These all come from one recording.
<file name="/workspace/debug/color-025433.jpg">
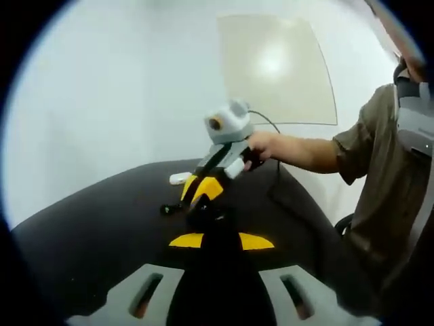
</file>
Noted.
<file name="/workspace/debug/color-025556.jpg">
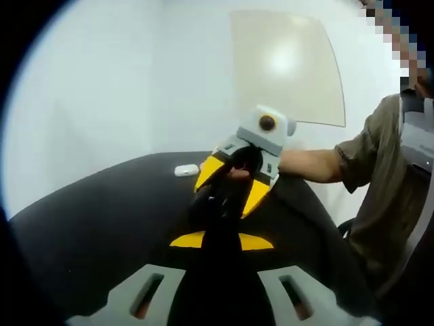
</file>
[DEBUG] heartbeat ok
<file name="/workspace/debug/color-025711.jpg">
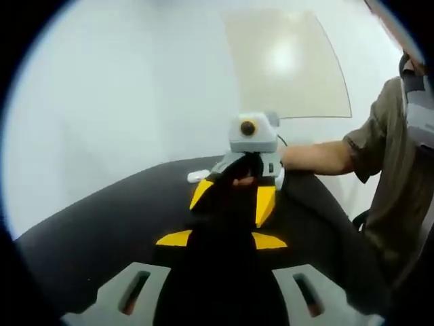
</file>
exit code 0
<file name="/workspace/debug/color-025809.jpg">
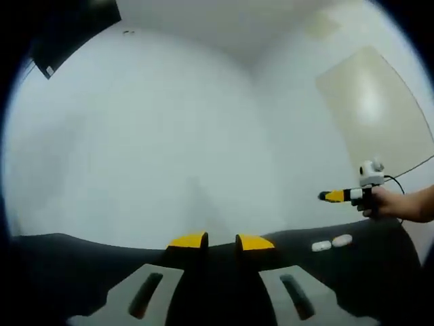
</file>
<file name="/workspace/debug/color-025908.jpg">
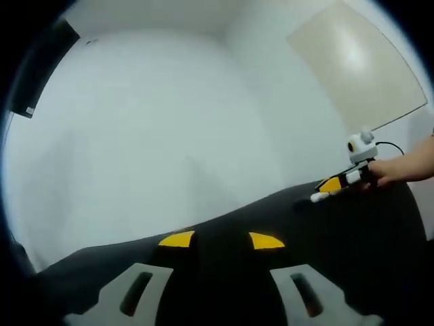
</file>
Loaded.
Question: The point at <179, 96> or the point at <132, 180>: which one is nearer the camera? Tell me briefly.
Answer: The point at <132, 180>, it seems.

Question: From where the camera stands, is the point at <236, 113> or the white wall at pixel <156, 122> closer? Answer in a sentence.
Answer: The white wall at pixel <156, 122> is nearer the lens.

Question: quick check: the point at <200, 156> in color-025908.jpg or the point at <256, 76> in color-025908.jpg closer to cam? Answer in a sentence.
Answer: The point at <200, 156> in color-025908.jpg is closest.

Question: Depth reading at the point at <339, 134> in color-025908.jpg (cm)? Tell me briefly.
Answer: About 51.2 cm.

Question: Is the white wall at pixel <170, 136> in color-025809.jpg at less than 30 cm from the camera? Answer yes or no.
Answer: no

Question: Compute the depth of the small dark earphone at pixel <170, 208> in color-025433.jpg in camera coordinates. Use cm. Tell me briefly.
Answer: Estimated at 20.8 cm.

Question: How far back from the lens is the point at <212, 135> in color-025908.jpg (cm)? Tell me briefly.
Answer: Looks like 77.4 cm.

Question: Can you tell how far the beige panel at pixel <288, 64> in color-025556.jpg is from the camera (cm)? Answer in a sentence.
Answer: The beige panel at pixel <288, 64> in color-025556.jpg sits about 51.5 cm away.

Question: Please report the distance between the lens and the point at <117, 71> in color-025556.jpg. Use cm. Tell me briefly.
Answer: About 42.5 cm.

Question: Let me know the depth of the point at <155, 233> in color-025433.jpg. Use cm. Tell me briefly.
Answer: 15.0 cm.

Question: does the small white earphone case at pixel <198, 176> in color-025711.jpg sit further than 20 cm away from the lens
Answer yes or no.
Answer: yes

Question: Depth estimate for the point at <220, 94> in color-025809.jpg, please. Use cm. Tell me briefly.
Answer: Maybe 86.9 cm.

